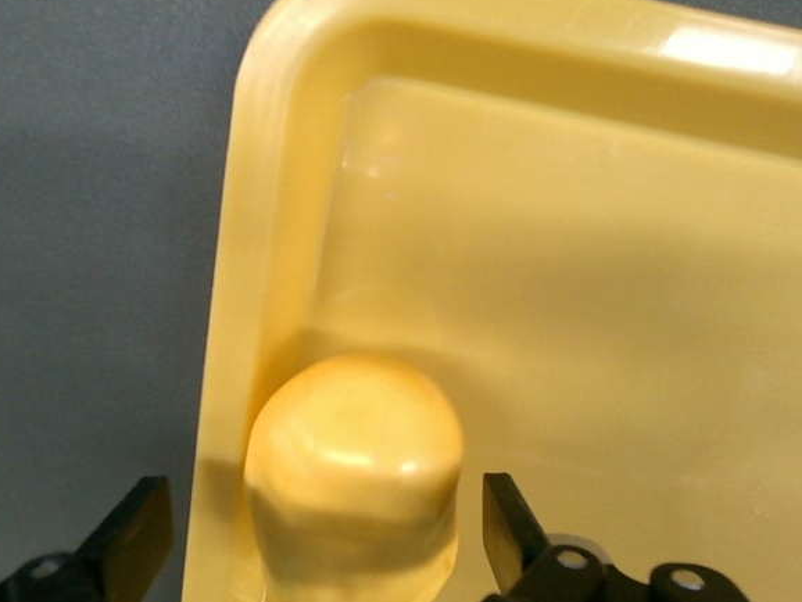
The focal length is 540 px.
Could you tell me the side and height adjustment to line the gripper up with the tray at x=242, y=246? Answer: 2 centimetres to the left / 8 centimetres up.
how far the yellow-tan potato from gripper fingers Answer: 3 centimetres.
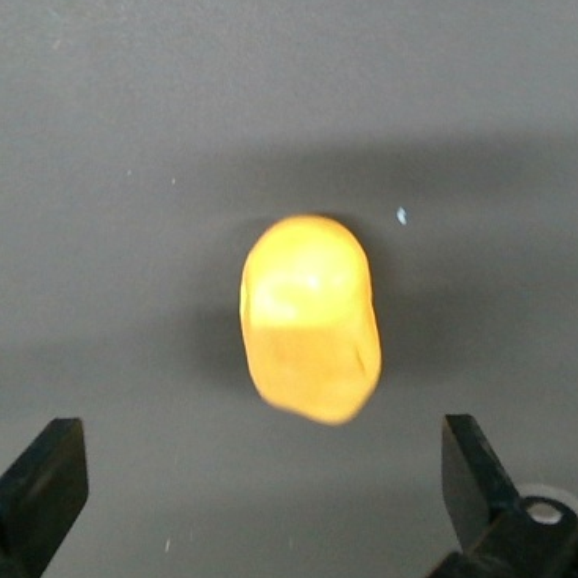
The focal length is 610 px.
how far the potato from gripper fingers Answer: 9 centimetres.
